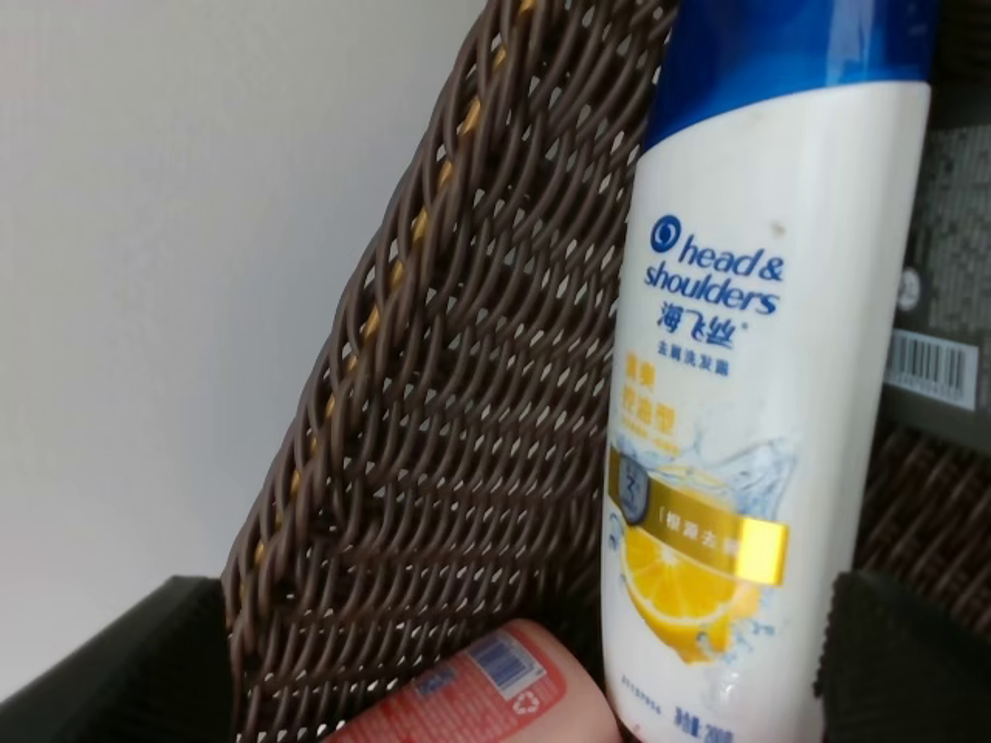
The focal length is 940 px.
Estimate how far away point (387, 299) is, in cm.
19.5
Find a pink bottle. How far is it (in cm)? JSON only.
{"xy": [497, 689], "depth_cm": 22.9}
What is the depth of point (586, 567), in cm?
26.2
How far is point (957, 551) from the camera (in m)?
0.214
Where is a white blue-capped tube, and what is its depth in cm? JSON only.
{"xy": [742, 403], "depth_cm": 18.1}
